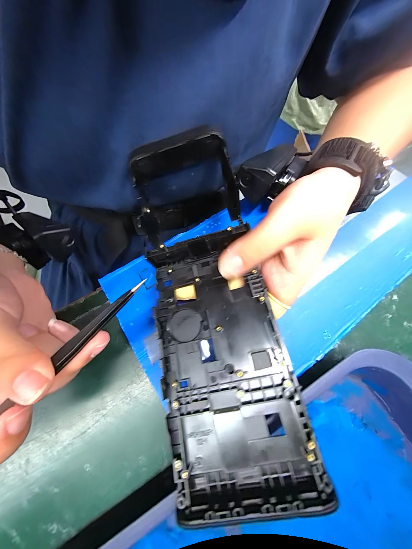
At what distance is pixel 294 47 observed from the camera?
12.4cm

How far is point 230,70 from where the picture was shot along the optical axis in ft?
0.385

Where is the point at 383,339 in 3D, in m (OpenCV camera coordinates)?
(0.153, 0.056, 0.160)

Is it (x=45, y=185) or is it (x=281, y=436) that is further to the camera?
(x=45, y=185)

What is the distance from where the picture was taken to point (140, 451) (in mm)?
129

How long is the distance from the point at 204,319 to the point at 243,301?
0.029 m

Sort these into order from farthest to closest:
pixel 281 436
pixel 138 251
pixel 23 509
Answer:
1. pixel 138 251
2. pixel 23 509
3. pixel 281 436

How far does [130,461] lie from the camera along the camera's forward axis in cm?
12.7

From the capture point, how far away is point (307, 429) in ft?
0.304

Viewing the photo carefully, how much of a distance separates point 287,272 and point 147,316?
10.7cm

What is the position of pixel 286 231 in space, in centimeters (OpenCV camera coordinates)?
(4.4, -2.4, 10.2)

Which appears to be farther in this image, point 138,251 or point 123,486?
point 138,251

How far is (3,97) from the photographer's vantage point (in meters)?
0.099

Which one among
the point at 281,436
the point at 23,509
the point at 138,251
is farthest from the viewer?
the point at 138,251

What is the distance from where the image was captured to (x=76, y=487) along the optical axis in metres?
0.121

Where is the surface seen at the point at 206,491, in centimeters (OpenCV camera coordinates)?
(0.1, 11.1, 9.5)

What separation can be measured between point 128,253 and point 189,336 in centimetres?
17.6

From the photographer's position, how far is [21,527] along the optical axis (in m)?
0.115

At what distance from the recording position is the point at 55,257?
173 millimetres

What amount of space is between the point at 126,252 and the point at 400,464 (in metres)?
0.321

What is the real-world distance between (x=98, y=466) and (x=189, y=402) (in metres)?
0.085

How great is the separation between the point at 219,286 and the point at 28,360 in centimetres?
10.7

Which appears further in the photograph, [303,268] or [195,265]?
[195,265]
